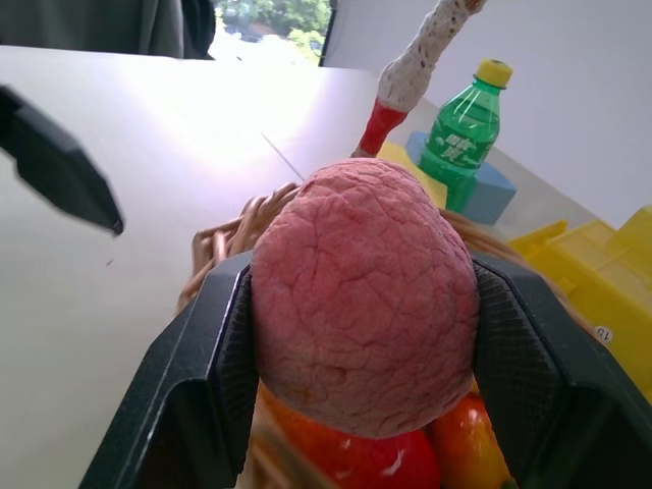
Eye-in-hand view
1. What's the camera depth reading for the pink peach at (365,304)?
72 mm
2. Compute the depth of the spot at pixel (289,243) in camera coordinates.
79 mm
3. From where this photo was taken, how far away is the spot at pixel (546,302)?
70 mm
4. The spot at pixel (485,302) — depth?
81 mm
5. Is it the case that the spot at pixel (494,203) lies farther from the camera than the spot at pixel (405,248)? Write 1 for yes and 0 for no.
1
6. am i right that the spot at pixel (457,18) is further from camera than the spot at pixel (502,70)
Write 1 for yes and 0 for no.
0
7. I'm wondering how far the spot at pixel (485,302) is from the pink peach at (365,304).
26 mm
